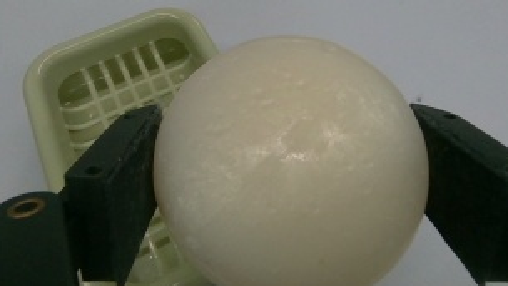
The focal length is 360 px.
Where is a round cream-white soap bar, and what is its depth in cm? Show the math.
Position in the image: (291, 156)
Edges: (154, 172), (426, 172)
Size in pixels = 426 - 154 = 272 px
Real size ~ 6.0 cm
Distance from the camera = focal length * real size / size in pixels = 360 * 6.0 / 272 = 7.9 cm
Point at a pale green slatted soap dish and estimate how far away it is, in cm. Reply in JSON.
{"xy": [119, 69], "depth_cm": 18.0}
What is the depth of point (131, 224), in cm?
7.5
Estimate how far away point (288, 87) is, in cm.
7.9
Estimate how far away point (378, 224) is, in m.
0.072
